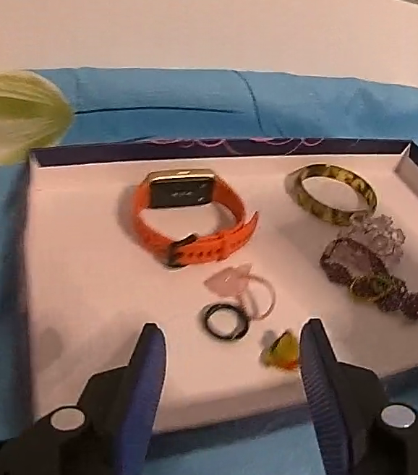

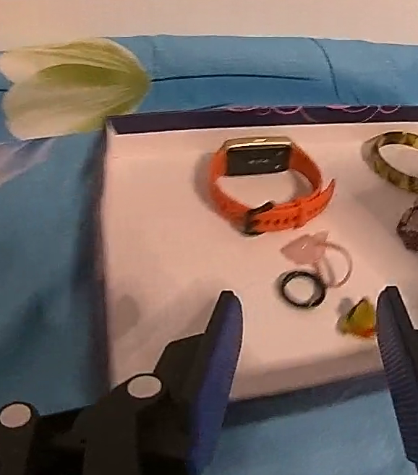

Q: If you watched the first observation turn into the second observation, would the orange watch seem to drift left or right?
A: right
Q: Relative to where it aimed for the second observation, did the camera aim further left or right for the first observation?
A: right
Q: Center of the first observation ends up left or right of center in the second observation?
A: right
